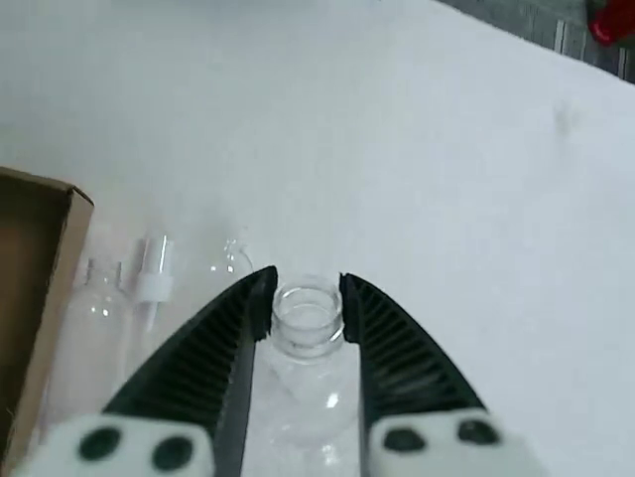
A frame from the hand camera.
Prompt: Given 10 centimetres, is the spot at (81,210) nearer the camera than that?
Response: No

Prompt: Find the depth of the spot at (89,295). Round it.
Response: ~27 centimetres

Prompt: What is the Euclidean distance between the spot at (451,162) and the spot at (331,250)? Round it.
Response: ~11 centimetres

Prompt: What is the Euclidean distance between the spot at (81,210) and the spot at (96,103)? Round it.
Response: ~8 centimetres

Prompt: Is it more than 20 centimetres from the camera to the spot at (312,163)?
Response: Yes

Prompt: Camera distance of the spot at (451,162)? Round it.
Response: ~33 centimetres

